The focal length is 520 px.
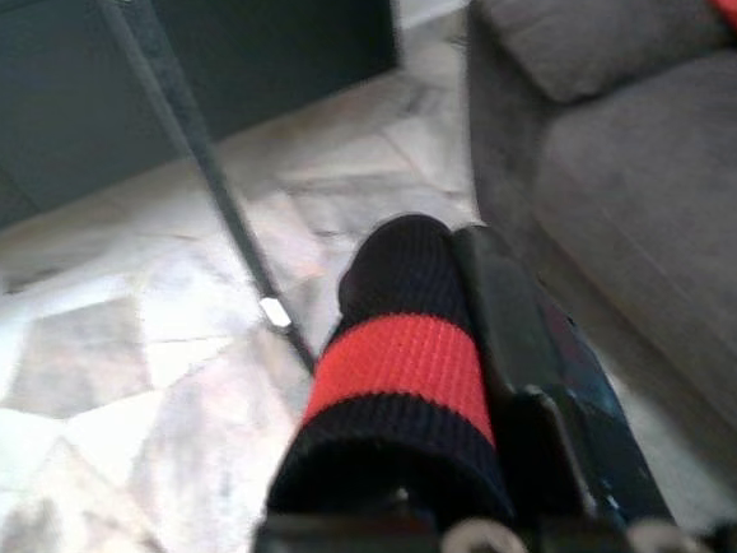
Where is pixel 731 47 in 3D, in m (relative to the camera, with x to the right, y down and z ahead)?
(0.389, -0.245, 0.546)

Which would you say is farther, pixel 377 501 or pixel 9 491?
pixel 9 491

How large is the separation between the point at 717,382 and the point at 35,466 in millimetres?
1003

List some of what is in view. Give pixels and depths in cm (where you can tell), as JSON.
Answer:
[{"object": "sofa", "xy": [673, 193], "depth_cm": 48.8}, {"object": "black-and-red garment", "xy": [401, 384]}]

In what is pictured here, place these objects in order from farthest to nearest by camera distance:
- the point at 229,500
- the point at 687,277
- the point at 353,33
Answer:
the point at 353,33
the point at 229,500
the point at 687,277

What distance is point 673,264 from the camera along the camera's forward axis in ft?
1.61

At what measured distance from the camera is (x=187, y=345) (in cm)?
96.8

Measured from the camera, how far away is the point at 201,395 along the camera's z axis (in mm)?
900

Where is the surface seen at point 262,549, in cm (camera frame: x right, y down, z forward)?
(-1.1, 2.8, 5.3)

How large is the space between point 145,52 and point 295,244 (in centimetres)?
76.2

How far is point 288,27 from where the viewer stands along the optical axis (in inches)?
35.00

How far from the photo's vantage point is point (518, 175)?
0.72 metres

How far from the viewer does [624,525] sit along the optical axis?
2.51 inches

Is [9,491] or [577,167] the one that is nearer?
[577,167]

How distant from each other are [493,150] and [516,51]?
211mm

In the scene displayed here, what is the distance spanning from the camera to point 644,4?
0.52m

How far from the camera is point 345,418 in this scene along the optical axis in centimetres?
7.4

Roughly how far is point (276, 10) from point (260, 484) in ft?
2.54
